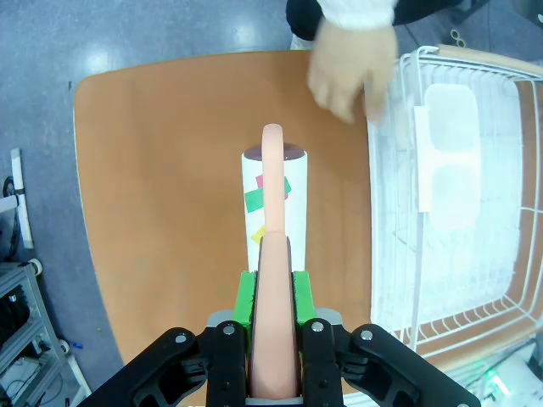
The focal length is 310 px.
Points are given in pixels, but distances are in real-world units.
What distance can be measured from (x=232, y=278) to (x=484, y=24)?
1715 mm

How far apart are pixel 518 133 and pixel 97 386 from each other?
2165 millimetres

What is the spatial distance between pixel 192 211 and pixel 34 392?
1.43 m

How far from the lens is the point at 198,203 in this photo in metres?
0.42

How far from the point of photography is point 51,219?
1201 millimetres

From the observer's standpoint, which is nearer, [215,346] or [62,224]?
[215,346]

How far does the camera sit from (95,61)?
1070 millimetres

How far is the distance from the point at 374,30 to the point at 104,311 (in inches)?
61.47

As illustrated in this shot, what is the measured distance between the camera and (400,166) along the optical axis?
416mm

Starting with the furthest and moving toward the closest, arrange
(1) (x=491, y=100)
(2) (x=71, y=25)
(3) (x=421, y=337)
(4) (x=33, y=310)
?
(4) (x=33, y=310) → (2) (x=71, y=25) → (3) (x=421, y=337) → (1) (x=491, y=100)

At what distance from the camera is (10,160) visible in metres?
1.12

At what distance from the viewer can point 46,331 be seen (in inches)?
46.11

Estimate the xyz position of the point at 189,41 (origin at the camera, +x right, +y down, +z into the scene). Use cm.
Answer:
(-32.6, -67.4, 108.7)

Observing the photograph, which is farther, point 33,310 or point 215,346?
point 33,310

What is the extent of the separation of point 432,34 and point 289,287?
1.49 meters

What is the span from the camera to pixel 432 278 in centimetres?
46.4

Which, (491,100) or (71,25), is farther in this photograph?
(71,25)

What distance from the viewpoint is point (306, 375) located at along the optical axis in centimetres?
8.5

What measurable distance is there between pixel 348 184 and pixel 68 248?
1.36 m

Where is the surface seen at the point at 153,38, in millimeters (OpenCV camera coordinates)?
(-483, -699, 1071)

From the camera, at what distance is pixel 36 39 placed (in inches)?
39.54

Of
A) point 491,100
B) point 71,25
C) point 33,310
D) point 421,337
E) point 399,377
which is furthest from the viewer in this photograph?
point 33,310

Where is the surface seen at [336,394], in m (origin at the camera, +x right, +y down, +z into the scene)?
(0.020, 0.056, 0.079)
